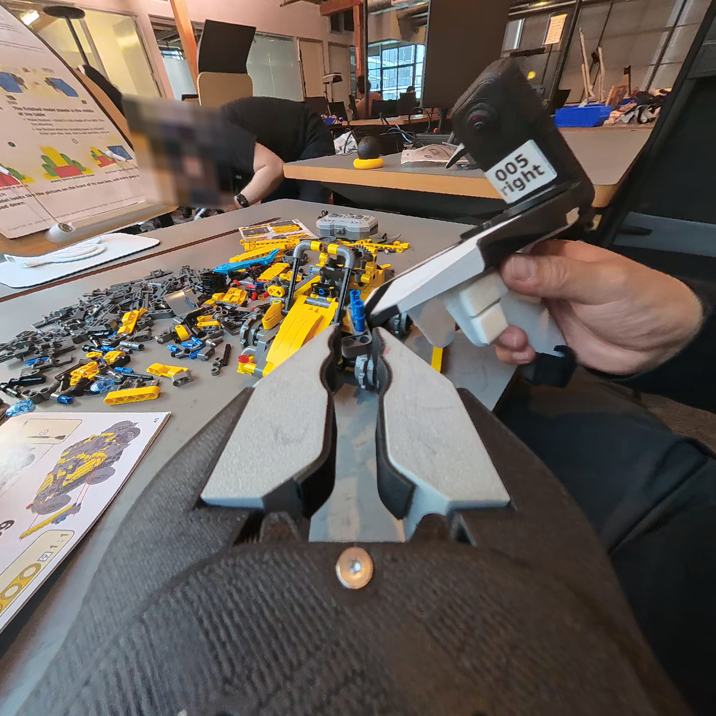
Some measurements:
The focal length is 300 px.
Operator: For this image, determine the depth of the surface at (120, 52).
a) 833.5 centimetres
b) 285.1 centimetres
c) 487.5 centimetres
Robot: c) 487.5 centimetres
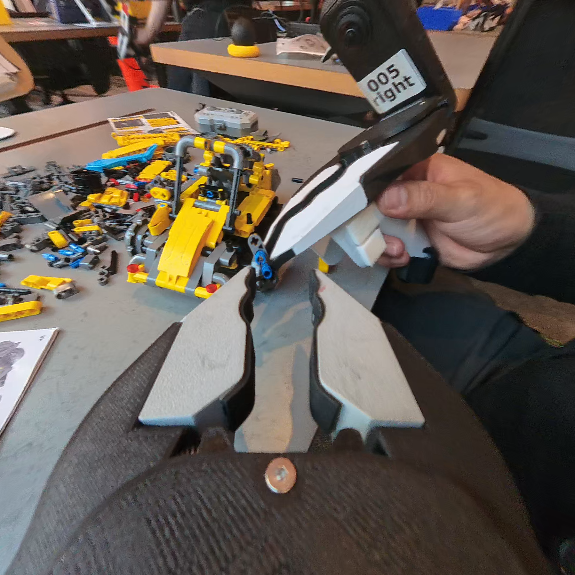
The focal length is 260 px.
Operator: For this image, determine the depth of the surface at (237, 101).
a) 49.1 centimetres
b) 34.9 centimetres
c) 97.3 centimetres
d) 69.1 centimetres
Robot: d) 69.1 centimetres
